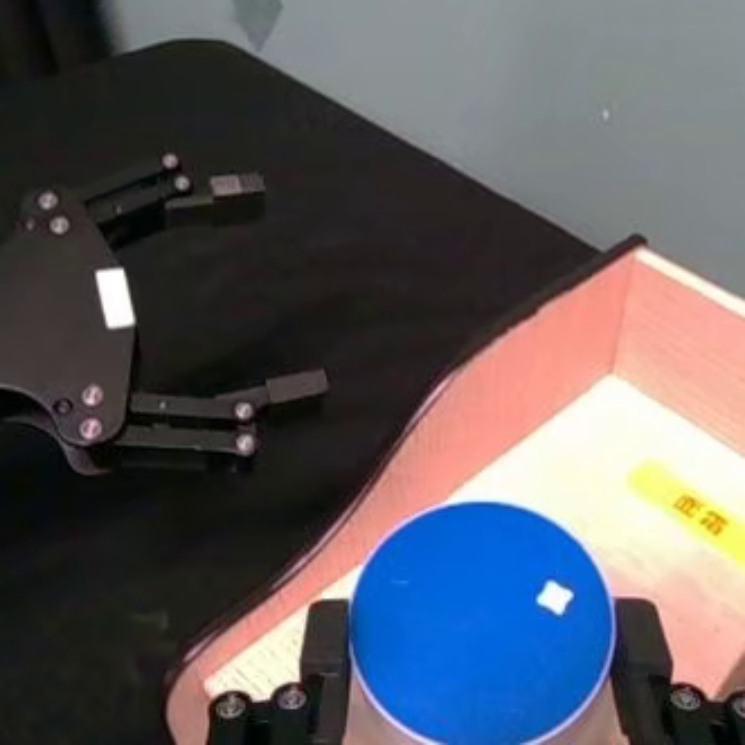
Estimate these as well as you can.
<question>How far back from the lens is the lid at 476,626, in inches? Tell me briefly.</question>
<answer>In camera coordinates, the lid at 476,626 has a depth of 6.1in.</answer>
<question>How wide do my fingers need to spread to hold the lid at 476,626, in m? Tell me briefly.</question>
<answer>A gripper closing on the lid at 476,626 needs an opening of about 0.046m.</answer>
